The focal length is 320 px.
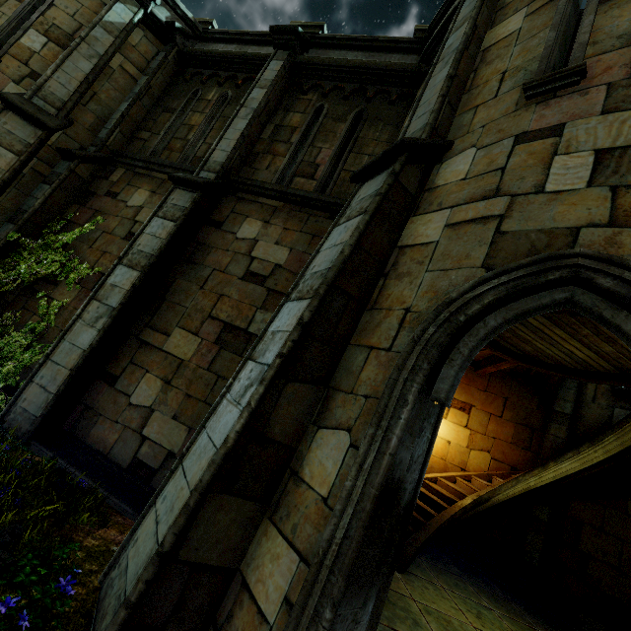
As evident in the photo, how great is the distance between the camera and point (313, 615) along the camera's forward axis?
205 cm

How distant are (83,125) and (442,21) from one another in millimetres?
8413

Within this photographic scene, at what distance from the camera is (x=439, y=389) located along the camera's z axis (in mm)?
2609

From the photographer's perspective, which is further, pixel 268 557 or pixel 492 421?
pixel 492 421

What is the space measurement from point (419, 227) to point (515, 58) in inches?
102

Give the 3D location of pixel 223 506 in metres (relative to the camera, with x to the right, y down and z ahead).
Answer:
(-0.77, 1.60, 2.64)

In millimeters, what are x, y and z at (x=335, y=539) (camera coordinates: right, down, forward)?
(141, 1564, 2199)

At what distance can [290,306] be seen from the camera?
3514 mm

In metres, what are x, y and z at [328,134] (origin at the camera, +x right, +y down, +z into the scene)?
(0.29, -3.97, 6.93)

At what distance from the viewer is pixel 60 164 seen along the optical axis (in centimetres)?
736

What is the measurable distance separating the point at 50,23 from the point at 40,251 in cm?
564

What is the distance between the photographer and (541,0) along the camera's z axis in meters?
4.12

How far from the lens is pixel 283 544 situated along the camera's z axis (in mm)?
2535

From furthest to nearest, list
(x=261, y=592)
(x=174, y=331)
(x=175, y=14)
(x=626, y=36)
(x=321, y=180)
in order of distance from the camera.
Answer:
(x=175, y=14) > (x=321, y=180) > (x=174, y=331) > (x=626, y=36) > (x=261, y=592)

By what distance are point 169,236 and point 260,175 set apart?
2.46 meters

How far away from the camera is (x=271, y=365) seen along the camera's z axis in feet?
9.25

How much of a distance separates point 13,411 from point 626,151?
26.4 ft

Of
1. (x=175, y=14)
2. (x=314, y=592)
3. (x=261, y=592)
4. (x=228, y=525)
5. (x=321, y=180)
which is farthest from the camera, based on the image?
(x=175, y=14)

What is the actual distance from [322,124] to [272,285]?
13.5ft

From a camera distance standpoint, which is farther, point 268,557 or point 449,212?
point 449,212

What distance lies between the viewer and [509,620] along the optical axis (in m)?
6.29

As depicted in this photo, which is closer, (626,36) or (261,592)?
(261,592)

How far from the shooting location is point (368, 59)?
734cm
